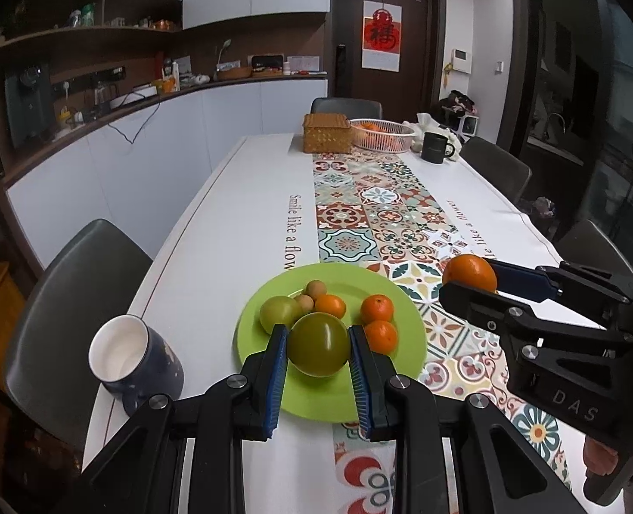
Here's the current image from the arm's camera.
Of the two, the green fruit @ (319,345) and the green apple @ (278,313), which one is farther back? green apple
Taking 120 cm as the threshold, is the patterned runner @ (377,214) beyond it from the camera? no
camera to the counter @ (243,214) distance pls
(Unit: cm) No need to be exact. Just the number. 52
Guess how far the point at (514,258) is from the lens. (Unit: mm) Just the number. 426
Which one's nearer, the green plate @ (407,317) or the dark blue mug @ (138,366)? dark blue mug
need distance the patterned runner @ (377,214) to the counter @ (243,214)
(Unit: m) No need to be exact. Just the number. 0.27
